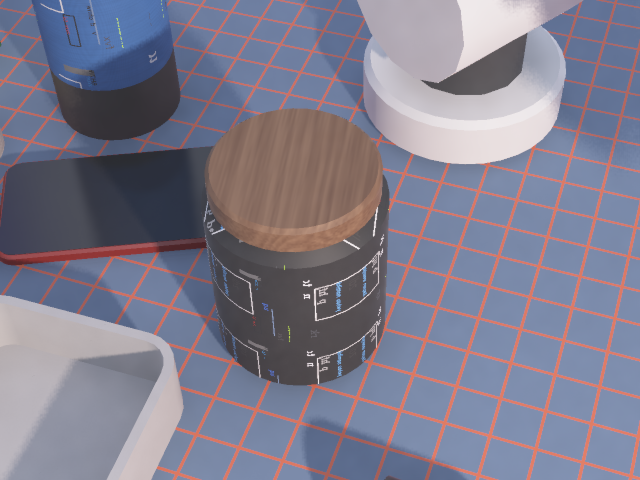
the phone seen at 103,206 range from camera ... 62.8 centimeters.
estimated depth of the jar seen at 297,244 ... 47.2 centimeters.
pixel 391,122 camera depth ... 65.2 centimeters.
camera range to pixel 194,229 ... 61.4 centimeters.
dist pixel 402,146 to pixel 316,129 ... 15.9 centimeters.
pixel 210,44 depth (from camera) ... 73.5 centimeters.
